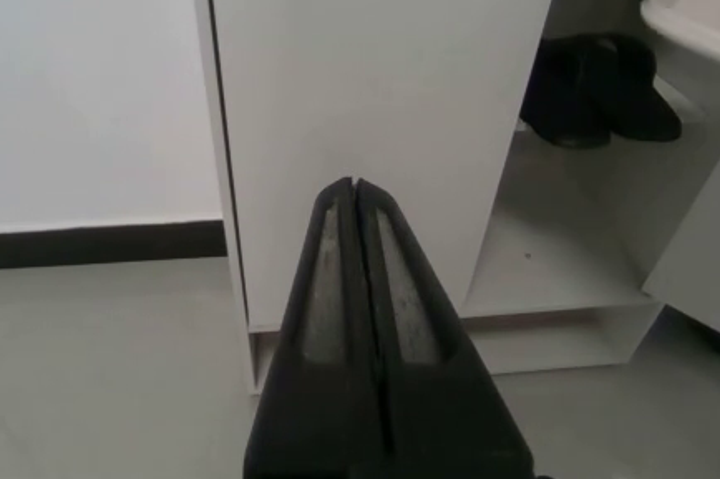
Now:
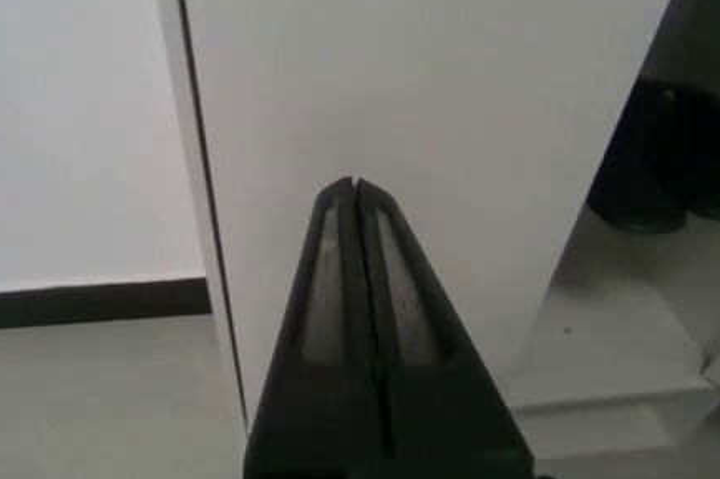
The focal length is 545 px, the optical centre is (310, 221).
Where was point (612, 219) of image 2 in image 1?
[550, 138]
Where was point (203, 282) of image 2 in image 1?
[220, 225]
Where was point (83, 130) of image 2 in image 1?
[114, 80]
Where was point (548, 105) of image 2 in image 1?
[483, 23]
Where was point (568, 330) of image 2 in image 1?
[528, 255]
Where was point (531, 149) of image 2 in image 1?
[473, 61]
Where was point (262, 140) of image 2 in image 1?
[271, 44]
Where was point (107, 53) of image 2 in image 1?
[137, 12]
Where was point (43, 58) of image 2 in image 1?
[84, 16]
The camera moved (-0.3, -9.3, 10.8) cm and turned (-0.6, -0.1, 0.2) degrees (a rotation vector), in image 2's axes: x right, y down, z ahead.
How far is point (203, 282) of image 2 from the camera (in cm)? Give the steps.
Match in image 1: (220, 225)
Lens distortion: small
Without the rotation = (220, 225) rotated by (0.6, 0.1, -0.2) degrees = (221, 220)
Parallax in y = 220 − 282 = -62 px
Pixels from centre = 220 − 221 = -1 px
Depth = (focal length × move down − pixels from centre × move ahead) ÷ parallax = (545 × (-9.3) − (-1) × 10.8) ÷ (-62) = (-5068.5 − (-10.8)) ÷ (-62) = -5057.7 ÷ (-62) = 81.6 cm
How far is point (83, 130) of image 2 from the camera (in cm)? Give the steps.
Match in image 1: (114, 80)
Lens distortion: small
Without the rotation = (114, 80) rotated by (0.6, 0.1, -0.2) degrees = (114, 75)
Parallax in y = 75 − 130 = -55 px
Pixels from centre = 75 − 221 = -146 px
Depth = (focal length × move down − pixels from centre × move ahead) ÷ parallax = (545 × (-9.3) − (-146) × 10.8) ÷ (-55) = (-5068.5 − (-1576.8)) ÷ (-55) = -3491.7 ÷ (-55) = 63.5 cm
